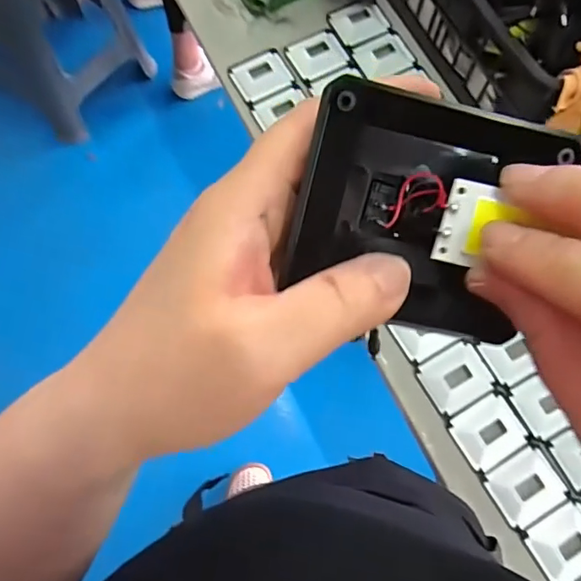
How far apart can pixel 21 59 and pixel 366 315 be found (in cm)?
173.3

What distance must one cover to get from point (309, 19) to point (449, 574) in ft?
2.56

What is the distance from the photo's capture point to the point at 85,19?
1.78m

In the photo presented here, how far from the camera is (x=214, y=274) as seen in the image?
0.433 ft

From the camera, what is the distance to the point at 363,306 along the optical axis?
0.450ft

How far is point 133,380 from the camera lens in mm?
131

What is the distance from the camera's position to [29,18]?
135.8 centimetres

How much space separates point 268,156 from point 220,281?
38 mm

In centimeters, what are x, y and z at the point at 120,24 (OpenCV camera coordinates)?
(-51.6, -80.9, 153.5)

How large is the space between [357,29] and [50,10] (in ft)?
4.62

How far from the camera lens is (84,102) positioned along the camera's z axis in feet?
5.16

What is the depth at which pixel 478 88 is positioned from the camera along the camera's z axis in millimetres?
686

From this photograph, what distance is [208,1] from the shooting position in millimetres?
758

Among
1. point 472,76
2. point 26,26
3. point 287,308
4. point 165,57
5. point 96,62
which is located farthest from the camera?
point 165,57

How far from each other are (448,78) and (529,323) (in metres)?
0.69

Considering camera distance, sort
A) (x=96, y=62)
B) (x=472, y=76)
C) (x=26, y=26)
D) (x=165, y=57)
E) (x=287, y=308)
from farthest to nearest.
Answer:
(x=165, y=57)
(x=96, y=62)
(x=26, y=26)
(x=472, y=76)
(x=287, y=308)

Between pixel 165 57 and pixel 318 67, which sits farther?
pixel 165 57

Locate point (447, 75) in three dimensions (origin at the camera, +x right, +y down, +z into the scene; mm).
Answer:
(225, -309, 726)

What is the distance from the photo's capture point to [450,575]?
0.23 metres

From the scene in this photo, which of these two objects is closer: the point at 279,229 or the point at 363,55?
the point at 279,229

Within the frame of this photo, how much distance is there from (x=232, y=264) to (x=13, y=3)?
1.57 metres

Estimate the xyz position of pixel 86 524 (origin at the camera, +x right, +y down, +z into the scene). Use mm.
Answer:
(-75, 86, 185)

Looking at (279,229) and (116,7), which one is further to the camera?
(116,7)
